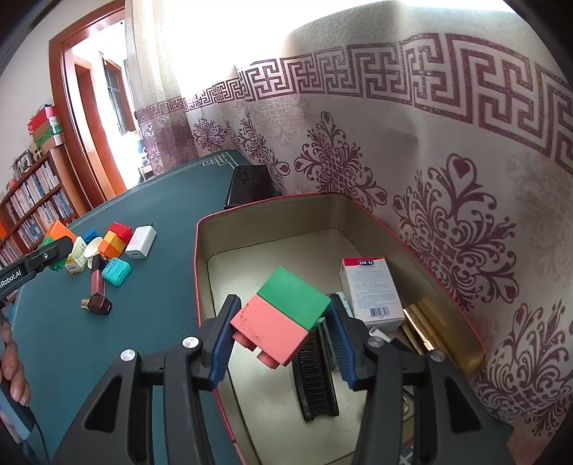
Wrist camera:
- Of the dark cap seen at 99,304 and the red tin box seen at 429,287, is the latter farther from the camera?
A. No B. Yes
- A
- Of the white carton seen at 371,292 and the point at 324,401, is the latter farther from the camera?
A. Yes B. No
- B
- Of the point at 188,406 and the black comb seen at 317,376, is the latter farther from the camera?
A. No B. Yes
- B
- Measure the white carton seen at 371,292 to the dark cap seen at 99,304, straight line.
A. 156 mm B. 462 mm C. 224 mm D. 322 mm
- D
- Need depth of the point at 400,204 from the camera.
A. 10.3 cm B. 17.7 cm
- B
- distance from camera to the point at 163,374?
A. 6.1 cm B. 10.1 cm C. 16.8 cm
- A
